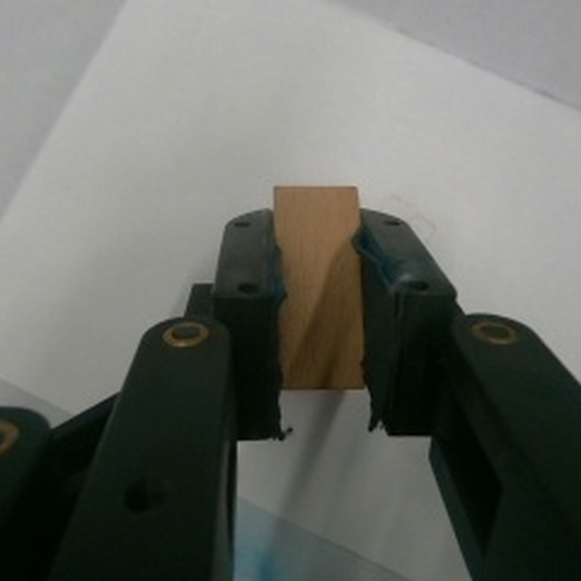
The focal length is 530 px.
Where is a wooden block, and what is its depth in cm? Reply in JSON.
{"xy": [315, 211], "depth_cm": 10.2}
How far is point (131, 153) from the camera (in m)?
0.12
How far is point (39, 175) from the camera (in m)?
0.12
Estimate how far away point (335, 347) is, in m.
0.10
